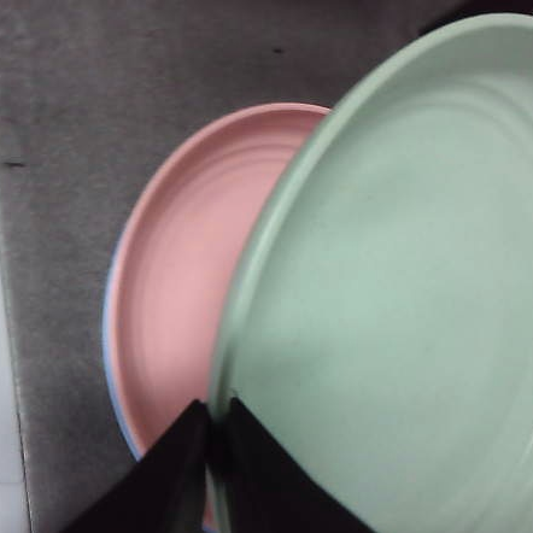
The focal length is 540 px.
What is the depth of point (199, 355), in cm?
25.3
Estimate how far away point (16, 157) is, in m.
0.235
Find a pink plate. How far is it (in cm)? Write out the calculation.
Location: (181, 277)
Edge pixels: (119, 419), (253, 108)
Span in the image = √((253 − 119)² + (419 − 108)²) = 339 px
True span ≈ 15.0 cm
Distance from the camera = focal length × true span ÷ span in the image = 540 × 15.0 ÷ 339 = 23.9 cm
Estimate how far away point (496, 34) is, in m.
0.135
